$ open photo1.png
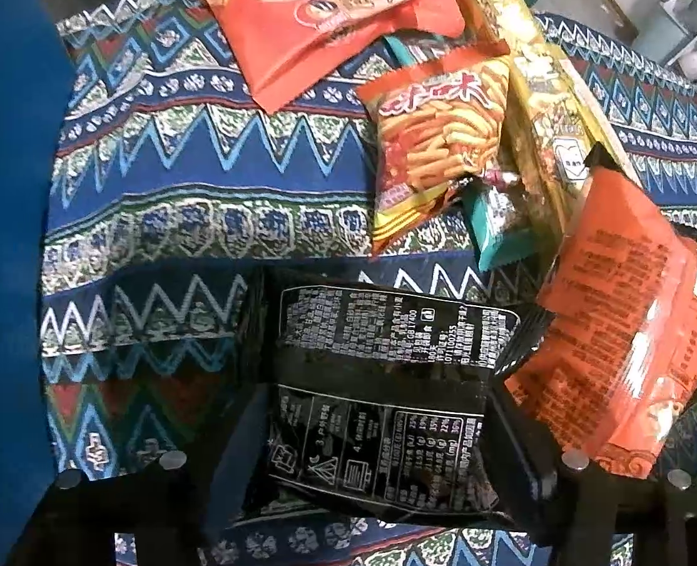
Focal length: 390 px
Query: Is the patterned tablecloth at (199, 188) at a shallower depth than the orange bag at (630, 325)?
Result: No.
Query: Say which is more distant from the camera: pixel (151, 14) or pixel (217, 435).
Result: Pixel (151, 14).
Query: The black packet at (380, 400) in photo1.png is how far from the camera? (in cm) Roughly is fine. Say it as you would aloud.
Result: Eleven centimetres.
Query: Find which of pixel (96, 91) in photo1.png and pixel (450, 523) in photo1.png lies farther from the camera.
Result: Pixel (96, 91) in photo1.png.
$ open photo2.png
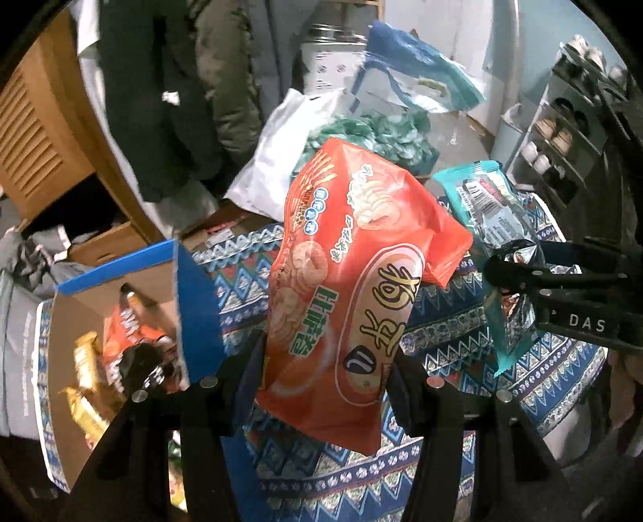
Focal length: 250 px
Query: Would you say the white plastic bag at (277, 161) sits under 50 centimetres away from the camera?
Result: Yes.
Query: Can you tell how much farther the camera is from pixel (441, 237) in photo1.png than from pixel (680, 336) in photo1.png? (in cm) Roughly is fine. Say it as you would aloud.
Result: Ten centimetres.
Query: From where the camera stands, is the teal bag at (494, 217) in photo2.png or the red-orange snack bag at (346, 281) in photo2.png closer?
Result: The red-orange snack bag.
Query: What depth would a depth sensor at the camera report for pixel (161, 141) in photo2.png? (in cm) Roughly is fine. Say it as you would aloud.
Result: Thirty-five centimetres.
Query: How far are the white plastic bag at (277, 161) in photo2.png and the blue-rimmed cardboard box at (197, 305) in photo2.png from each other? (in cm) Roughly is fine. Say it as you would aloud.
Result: Twenty-nine centimetres.
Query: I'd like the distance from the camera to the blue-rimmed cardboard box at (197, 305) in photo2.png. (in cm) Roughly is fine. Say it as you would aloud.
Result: Twenty-two centimetres.
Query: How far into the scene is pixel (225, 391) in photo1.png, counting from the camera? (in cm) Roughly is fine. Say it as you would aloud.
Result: Thirteen centimetres.
